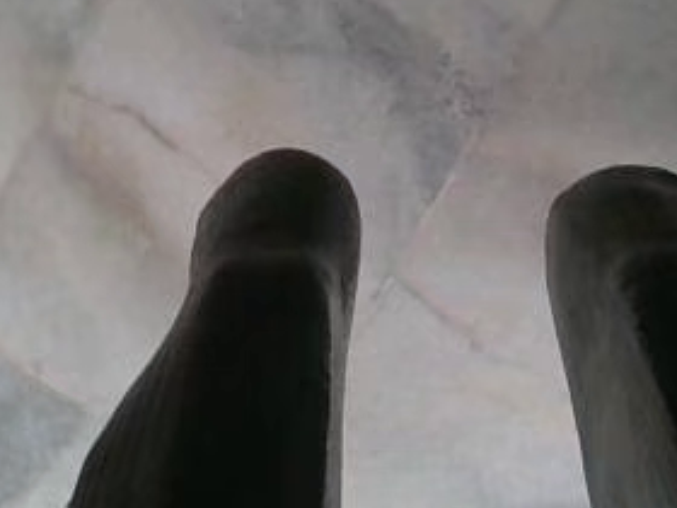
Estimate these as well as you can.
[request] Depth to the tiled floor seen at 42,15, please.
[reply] 71.2 centimeters
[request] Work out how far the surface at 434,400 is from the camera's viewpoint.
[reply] 66.5 centimeters
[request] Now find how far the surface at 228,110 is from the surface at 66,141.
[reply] 12.3 centimeters
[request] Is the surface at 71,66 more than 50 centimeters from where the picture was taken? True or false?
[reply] true
